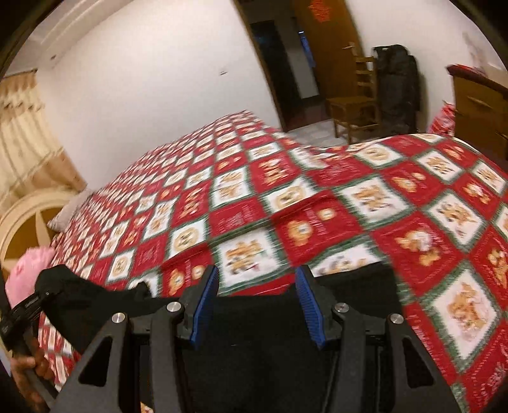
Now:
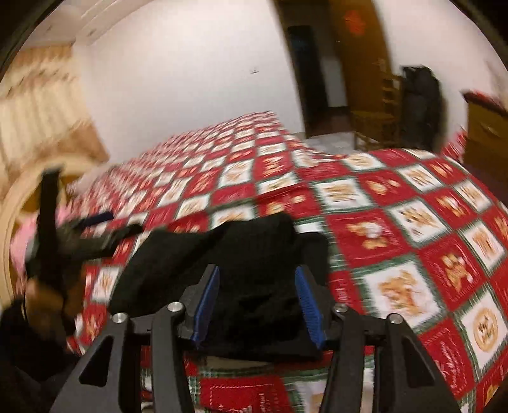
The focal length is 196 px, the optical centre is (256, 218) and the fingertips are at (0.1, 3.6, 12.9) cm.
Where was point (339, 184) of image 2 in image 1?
[366, 186]
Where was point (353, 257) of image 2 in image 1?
[417, 282]
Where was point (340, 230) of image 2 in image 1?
[393, 249]
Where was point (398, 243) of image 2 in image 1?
[450, 251]
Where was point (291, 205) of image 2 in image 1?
[320, 224]
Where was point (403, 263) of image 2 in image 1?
[460, 274]
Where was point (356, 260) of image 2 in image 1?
[421, 284]
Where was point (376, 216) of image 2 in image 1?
[419, 221]
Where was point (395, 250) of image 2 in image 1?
[450, 261]
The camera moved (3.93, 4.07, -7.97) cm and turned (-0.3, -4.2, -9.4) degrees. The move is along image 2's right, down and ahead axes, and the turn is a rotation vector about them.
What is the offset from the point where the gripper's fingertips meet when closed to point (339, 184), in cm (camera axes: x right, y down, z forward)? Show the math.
In image 1: (366, 186)
Lens distortion: too large to triangulate
Depth ≈ 31.6 cm
Right of the camera ≈ 14.5 cm
Down from the camera ≈ -6.0 cm
Offset = (right, down, depth) − fingertips = (14.5, -6.0, 31.6) − (0.1, 3.6, 12.9) = (14.4, -9.6, 18.7) cm
Would the fingertips close on that exact spot? no
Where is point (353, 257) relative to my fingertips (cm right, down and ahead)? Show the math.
In image 1: (417, 282)
Lens distortion: too large to triangulate
Depth ≈ 20.0 cm
Right of the camera ≈ 11.1 cm
Down from the camera ≈ 4.4 cm
Offset = (right, down, depth) − fingertips = (11.1, 4.4, 20.0) − (0.1, 3.6, 12.9) = (11.0, 0.8, 7.1) cm
Would the fingertips close on that exact spot? no
